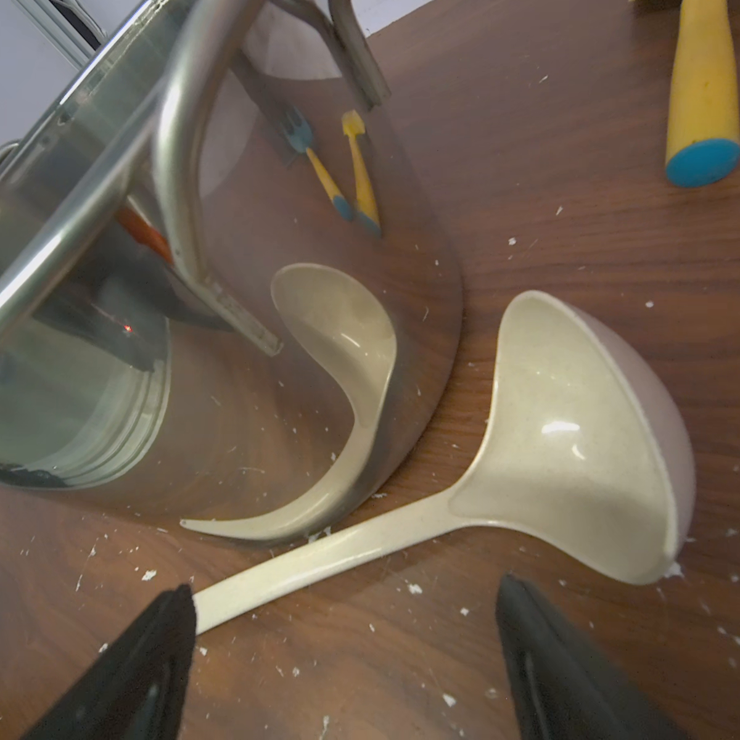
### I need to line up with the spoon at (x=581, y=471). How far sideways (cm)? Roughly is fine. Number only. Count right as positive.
+9

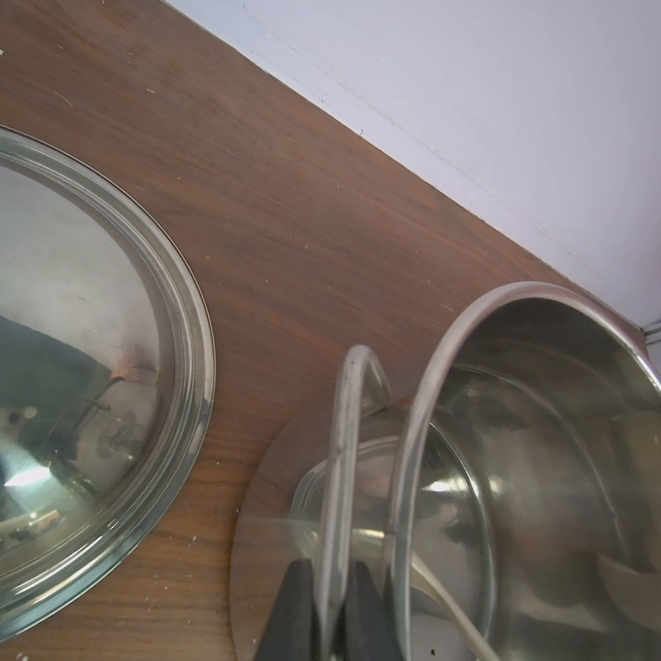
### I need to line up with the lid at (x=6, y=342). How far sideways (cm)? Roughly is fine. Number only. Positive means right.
-15

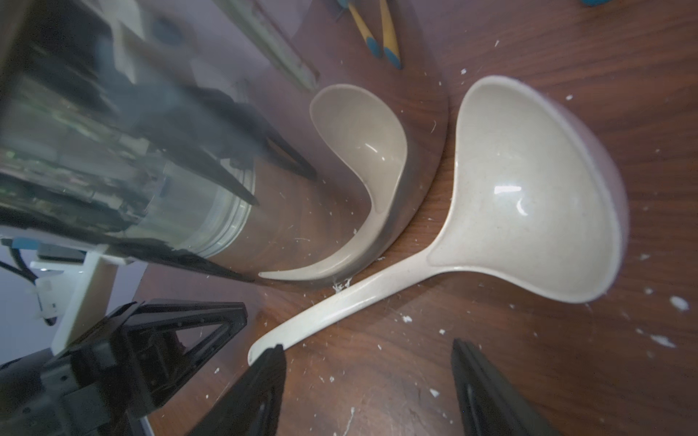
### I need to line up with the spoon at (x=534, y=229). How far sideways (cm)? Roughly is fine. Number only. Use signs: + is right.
+8

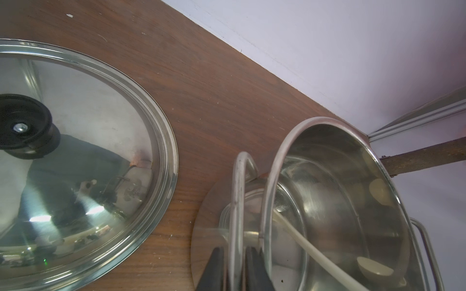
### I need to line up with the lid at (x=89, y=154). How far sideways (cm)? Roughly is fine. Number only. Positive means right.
-16

